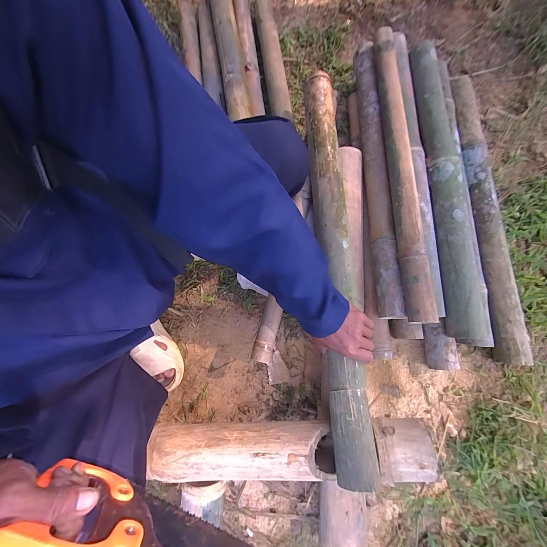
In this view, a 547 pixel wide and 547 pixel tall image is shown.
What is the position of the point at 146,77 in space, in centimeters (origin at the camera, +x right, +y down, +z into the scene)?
(-7.7, -11.9, 15.4)

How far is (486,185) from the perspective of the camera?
1.852ft

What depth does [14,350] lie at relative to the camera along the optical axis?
0.246 metres

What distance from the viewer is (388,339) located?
55.6 centimetres

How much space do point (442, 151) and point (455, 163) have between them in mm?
39

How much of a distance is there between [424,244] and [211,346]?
0.523 metres

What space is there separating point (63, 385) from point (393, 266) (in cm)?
58.0

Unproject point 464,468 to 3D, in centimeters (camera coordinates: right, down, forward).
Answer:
(38.9, 39.6, 51.5)

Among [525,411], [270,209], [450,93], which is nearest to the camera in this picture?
[270,209]

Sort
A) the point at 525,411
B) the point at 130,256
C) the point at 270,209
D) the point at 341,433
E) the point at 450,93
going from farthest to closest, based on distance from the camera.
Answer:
the point at 450,93, the point at 525,411, the point at 341,433, the point at 130,256, the point at 270,209

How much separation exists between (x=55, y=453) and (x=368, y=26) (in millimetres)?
1197

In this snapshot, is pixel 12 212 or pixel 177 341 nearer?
pixel 12 212

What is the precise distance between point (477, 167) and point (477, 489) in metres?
0.678

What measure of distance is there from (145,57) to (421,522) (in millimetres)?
834

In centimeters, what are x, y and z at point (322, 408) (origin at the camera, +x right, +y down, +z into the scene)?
(11.0, 30.0, 56.3)

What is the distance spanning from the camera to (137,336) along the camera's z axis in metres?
0.436

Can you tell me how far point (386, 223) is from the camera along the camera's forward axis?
533mm

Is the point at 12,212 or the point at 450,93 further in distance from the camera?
the point at 450,93

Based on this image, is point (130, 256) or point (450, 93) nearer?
point (130, 256)

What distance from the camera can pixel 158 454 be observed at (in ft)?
1.522

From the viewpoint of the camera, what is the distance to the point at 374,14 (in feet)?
2.483

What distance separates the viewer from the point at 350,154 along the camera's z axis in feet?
1.897

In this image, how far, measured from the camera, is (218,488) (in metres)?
0.478
